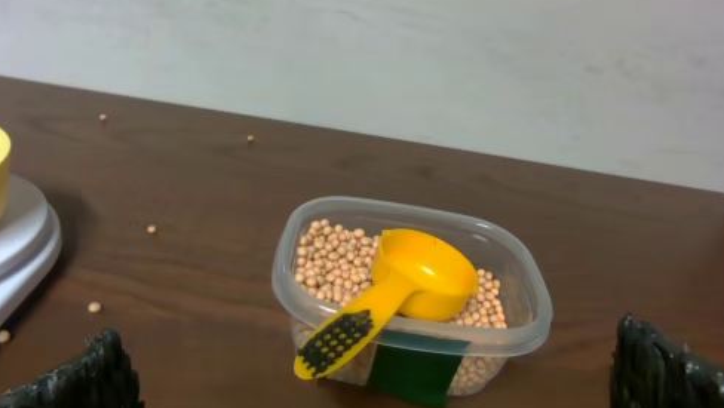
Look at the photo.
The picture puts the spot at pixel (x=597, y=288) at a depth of 419 mm.
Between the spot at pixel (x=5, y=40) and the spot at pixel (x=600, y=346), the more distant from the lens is the spot at pixel (x=5, y=40).
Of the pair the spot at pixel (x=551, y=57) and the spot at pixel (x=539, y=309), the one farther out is the spot at pixel (x=551, y=57).
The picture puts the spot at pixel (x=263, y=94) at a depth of 590 mm.
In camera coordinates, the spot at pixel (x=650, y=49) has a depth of 567 mm.
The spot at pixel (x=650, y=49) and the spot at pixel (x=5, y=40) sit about 758 mm from each other.
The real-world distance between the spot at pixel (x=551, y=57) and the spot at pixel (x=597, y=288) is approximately 291 mm.
